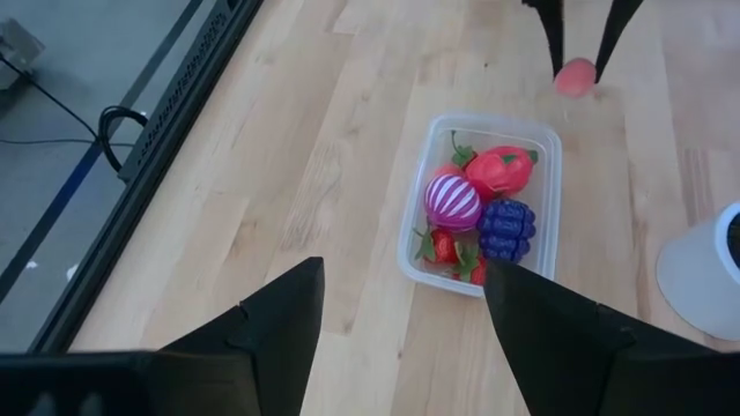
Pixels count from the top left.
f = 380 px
the magenta striped ball @ 452,200 left-right relation to gripper	Right
